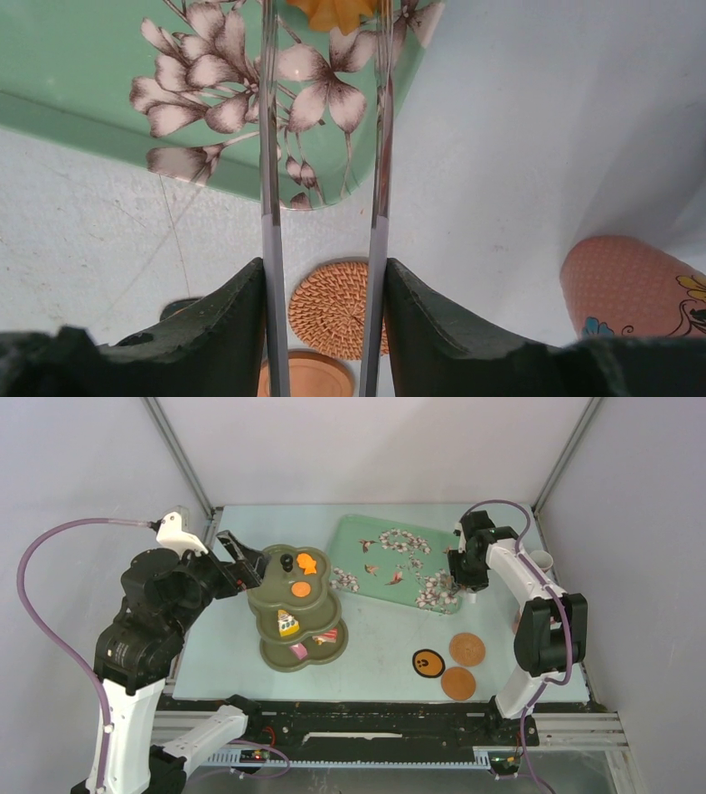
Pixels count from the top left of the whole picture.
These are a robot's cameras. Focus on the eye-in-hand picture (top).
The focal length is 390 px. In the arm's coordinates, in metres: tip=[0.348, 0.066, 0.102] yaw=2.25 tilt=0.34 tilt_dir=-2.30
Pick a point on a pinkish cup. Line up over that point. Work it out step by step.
Pinkish cup: pixel (627, 280)
Where the gripper would land: (333, 165)
Error right in the image ≈ 0.160 m
Error up in the image ≈ -0.047 m
Image right, in the arm's axes = (cos(yaw), sin(yaw)) = (cos(2.25), sin(2.25)) = (-0.628, 0.778)
Image up, in the arm's axes = (-sin(yaw), cos(yaw)) = (-0.778, -0.628)
Move = error right * image right + error up * image up = 0.160 * (-0.628, 0.778) + (-0.047) * (-0.778, -0.628) = (-0.064, 0.154) m
Goal = tip + move = (0.348, 0.066) + (-0.064, 0.154) = (0.284, 0.220) m
Length of the move = sqrt((-0.064)^2 + 0.154^2) = 0.167 m
Already lined up (within 0.02 m)? 0.167 >= 0.02, so no
